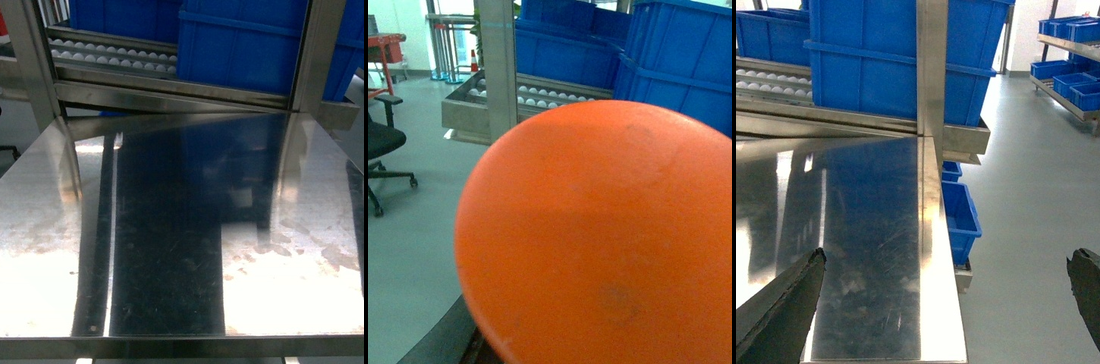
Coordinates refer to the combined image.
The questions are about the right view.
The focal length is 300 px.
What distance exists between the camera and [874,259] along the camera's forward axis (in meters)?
0.39

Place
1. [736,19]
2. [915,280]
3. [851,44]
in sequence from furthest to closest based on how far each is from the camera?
[736,19]
[851,44]
[915,280]

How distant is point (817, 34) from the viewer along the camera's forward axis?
0.73 metres

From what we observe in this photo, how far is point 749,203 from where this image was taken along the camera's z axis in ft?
1.63

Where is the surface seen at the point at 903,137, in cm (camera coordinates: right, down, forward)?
(-3.7, -11.4, 76.9)

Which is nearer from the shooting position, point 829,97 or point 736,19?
point 829,97

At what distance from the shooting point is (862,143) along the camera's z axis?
2.390 feet

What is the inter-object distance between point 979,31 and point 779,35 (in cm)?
82.1

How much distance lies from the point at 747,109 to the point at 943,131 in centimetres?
50.6

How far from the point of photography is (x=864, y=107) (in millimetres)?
821

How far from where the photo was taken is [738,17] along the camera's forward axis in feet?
3.58

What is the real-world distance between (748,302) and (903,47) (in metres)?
0.76

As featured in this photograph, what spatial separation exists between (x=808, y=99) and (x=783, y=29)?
416 millimetres

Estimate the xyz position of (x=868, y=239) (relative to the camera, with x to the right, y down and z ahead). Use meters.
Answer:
(-0.069, 0.080, 0.423)

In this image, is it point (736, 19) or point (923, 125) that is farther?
point (736, 19)

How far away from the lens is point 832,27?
0.73 metres

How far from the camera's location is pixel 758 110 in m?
0.78
